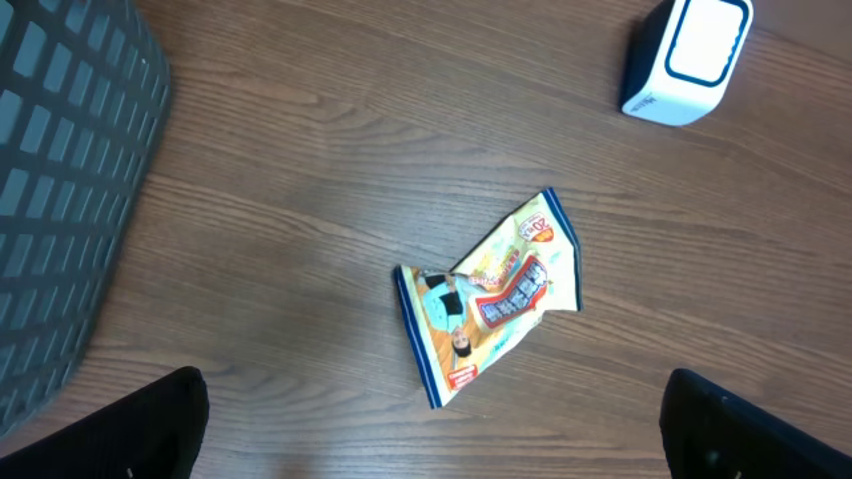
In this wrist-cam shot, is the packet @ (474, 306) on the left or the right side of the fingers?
right

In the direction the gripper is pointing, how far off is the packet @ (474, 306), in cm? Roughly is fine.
28 cm

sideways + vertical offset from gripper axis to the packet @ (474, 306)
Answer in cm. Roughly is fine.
right by 5 cm, then down by 17 cm

